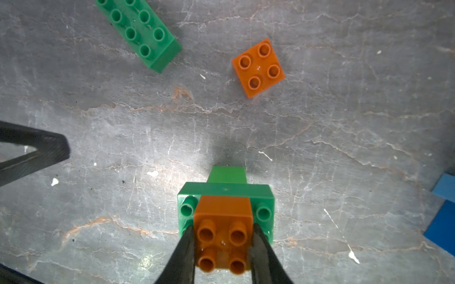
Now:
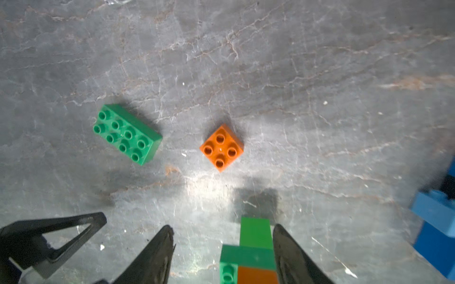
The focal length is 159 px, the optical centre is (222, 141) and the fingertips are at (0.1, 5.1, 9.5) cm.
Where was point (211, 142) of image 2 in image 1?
[251, 53]
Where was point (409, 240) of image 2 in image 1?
[421, 227]
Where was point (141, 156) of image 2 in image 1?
[153, 51]
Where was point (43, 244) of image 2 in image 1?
out of view
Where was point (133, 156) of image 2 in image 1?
[142, 48]
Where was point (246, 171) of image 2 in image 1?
[272, 114]
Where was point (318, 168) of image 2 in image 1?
[353, 126]
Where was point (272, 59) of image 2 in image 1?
out of view
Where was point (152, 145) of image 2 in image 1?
[173, 43]
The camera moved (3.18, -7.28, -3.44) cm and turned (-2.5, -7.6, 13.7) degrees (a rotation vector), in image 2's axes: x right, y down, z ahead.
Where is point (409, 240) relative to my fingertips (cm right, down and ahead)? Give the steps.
Match in image 1: (421, 227)
Lens distortion: small
Without the rotation = (421, 227) rotated by (2.5, 7.6, -13.7) degrees = (500, 174)
Parallax in x = 500 - 409 = 91 px
Pixels from centre = 500 - 222 = 278 px
Depth = (focal length × move right - pixels from centre × move ahead) / parallax = (159 × 3.18 - 278 × (-3.44)) / 91 = (505.62 - (-956.32)) / 91 = 1461.94 / 91 = 16.1 cm
Right of the camera ≈ 18.9 cm
Down from the camera ≈ 9.4 cm
Offset = (right, down, depth) - fingertips = (18.9, 9.4, 16.1) - (0.1, 5.1, 9.5) = (18.8, 4.3, 6.6) cm
Is that point where the fingertips would close? no
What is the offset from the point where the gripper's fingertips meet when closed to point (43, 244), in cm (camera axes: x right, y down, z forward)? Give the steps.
Match in image 1: out of view, so can't triangulate
Estimated depth ≈ 17.5 cm
Right of the camera ≈ -19.7 cm
Down from the camera ≈ 10.7 cm
Offset = (right, down, depth) - fingertips = (-19.7, 10.7, 17.5) - (0.1, 5.1, 9.5) = (-19.8, 5.6, 8.0) cm
Is that point where the fingertips would close? no
